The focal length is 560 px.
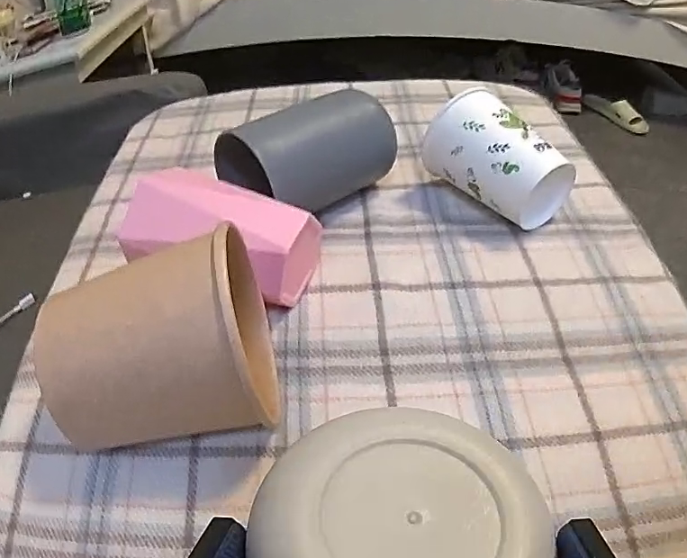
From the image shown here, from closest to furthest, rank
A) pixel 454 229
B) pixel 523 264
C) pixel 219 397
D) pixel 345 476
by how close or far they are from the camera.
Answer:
1. pixel 345 476
2. pixel 219 397
3. pixel 523 264
4. pixel 454 229

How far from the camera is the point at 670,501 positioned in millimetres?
201

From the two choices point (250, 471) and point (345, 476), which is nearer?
point (345, 476)

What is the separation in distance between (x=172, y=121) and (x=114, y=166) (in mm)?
84

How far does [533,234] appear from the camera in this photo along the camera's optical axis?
1.125ft

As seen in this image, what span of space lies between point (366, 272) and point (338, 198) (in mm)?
63

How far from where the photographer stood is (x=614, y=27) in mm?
1347

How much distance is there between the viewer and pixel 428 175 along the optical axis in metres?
0.398

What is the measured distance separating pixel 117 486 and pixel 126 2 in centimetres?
133.4

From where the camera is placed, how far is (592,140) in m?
1.499

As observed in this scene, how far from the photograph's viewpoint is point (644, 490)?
0.680 ft

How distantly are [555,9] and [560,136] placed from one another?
1.164m

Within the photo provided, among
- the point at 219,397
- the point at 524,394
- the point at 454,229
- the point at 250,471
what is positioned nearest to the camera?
the point at 219,397

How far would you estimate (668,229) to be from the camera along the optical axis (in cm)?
118.4

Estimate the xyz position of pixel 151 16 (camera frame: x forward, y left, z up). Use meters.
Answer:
(1.344, 0.530, 0.737)

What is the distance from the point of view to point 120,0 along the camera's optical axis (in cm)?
122.2

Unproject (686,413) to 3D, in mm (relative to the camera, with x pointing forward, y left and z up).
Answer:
(235, -172, -62)

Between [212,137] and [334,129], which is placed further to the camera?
[212,137]

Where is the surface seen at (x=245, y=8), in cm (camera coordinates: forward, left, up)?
(137.1, 27.6, 74.4)

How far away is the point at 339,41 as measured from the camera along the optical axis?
5.846 ft

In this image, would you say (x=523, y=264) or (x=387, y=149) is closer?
(x=523, y=264)

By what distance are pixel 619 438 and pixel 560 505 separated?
4.9cm

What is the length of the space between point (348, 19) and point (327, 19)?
0.057 m
